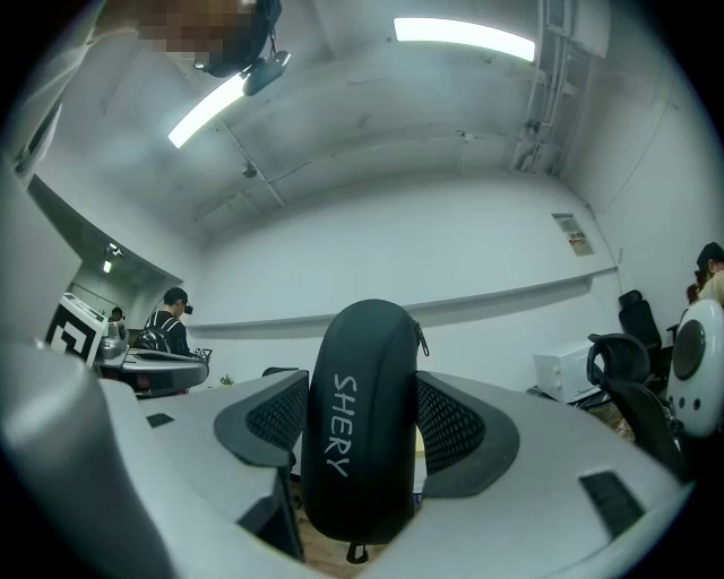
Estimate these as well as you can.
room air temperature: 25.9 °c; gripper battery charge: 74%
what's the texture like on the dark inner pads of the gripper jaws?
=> they have a mesh-like grid of small raised or cut-out shapes.
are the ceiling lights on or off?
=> they're on
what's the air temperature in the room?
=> 25.9 °c
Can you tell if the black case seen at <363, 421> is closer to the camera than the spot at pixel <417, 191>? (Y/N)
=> Y
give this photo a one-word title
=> gripper
